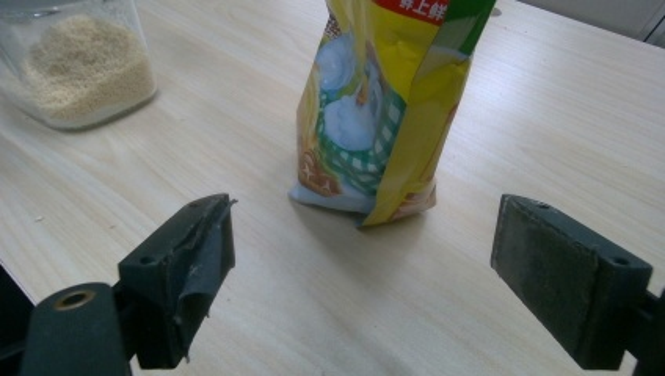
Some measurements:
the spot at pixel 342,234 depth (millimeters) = 174
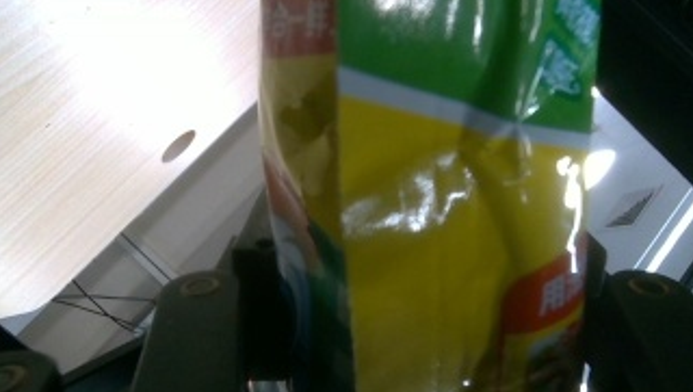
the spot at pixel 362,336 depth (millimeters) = 65
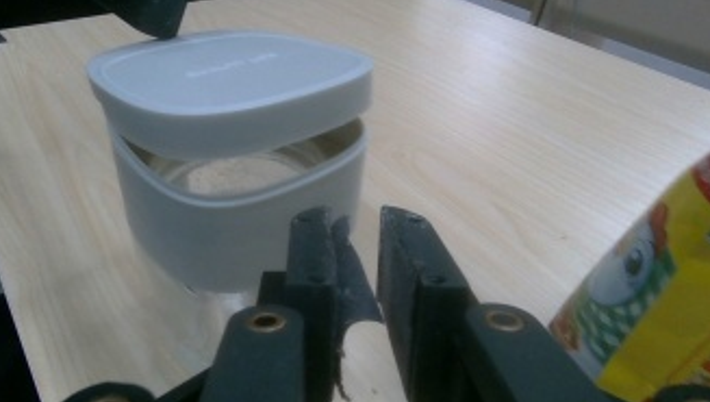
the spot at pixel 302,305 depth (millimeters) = 68
